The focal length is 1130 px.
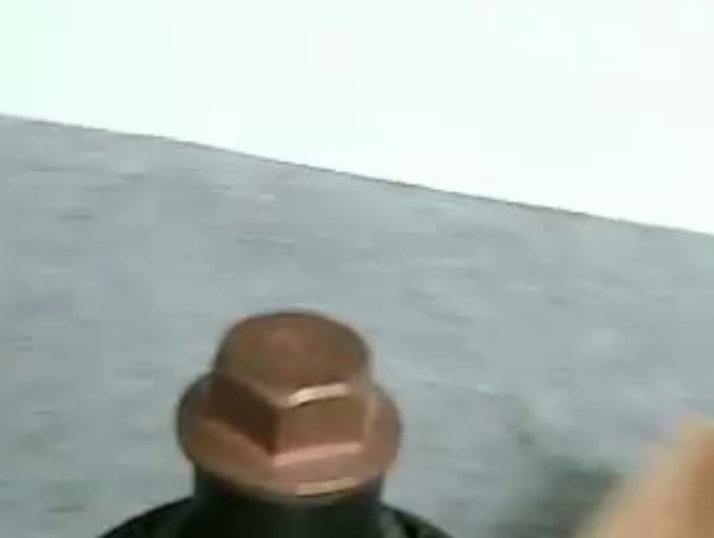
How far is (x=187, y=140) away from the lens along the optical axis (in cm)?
46.8

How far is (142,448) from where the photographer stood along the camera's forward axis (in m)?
0.308

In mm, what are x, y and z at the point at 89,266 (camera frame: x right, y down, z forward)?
(-90, -1, 381)

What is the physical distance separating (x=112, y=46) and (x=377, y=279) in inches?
5.80

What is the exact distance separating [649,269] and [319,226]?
126 mm

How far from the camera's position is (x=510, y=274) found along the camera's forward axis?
1.361ft

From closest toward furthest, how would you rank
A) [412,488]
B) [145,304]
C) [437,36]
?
[412,488]
[145,304]
[437,36]

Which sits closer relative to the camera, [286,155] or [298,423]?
[298,423]

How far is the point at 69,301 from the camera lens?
363 mm

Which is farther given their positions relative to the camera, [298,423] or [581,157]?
[581,157]

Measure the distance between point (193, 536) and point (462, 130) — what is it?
355 mm

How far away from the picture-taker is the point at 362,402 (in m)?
0.110

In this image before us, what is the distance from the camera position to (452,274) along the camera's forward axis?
1.343 feet

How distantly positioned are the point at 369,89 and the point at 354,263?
0.271ft

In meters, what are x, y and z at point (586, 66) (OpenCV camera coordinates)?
(0.088, -0.077, 0.441)

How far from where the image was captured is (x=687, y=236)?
0.458m

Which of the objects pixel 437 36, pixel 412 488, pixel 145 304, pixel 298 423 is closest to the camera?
pixel 298 423

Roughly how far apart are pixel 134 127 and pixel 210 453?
373 millimetres

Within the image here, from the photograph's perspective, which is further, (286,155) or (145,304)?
(286,155)

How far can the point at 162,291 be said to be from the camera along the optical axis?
37.5 centimetres

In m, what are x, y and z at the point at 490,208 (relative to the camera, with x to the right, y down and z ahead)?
(0.053, -0.024, 0.456)

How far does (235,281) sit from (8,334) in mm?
78

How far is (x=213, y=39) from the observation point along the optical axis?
1.464 ft
